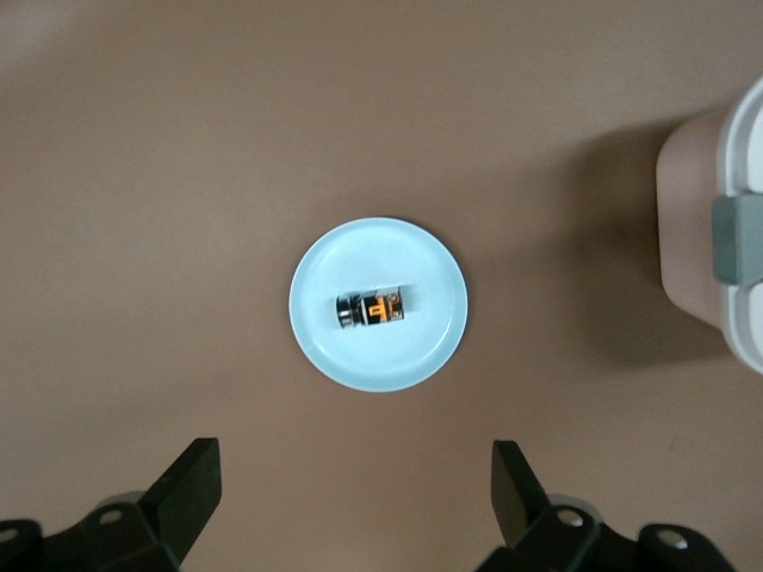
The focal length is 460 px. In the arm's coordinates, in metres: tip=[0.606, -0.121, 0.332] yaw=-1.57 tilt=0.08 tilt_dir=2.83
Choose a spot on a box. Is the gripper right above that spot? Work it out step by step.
Box: pixel (745, 238)
Going straight down, the gripper lands at: (382, 304)
Gap right in the picture ≈ 0.260 m
Gap up in the picture ≈ 0.068 m
Picture right, in the arm's axes = (cos(yaw), sin(yaw)) = (cos(-1.57), sin(-1.57)) = (0.001, -1.000)
Picture up, in the arm's axes = (-sin(yaw), cos(yaw)) = (1.000, 0.001)
Move = gap right * picture right + gap up * picture up = 0.260 * (0.001, -1.000) + 0.068 * (1.000, 0.001) = (0.068, -0.260) m
Goal = tip + move = (0.606, -0.121) + (0.068, -0.260) = (0.674, -0.381) m
Length of the move = sqrt(0.068^2 + (-0.260)^2) = 0.269 m
Lined up (within 0.02 m)? 0.269 >= 0.02, so no
